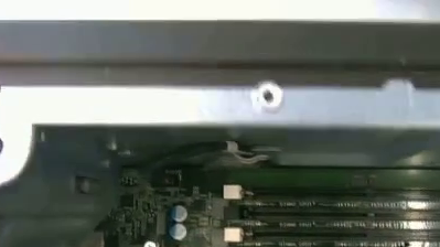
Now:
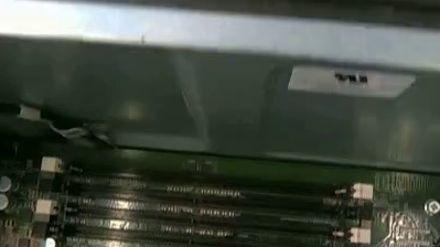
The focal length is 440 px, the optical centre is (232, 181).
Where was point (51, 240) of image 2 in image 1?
out of view
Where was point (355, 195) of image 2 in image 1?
out of view
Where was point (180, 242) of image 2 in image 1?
out of view
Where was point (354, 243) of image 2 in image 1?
out of view
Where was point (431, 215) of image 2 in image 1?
out of view
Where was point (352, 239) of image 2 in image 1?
out of view
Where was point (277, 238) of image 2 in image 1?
out of view
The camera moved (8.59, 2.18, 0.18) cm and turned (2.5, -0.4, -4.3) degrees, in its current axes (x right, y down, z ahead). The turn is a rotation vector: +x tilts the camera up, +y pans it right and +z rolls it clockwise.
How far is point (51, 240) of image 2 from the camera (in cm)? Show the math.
Same point in image 1: out of view, so can't triangulate
Estimated depth ≈ 20.9 cm
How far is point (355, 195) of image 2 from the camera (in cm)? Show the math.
Same point in image 1: out of view, so can't triangulate
Estimated depth ≈ 20.2 cm
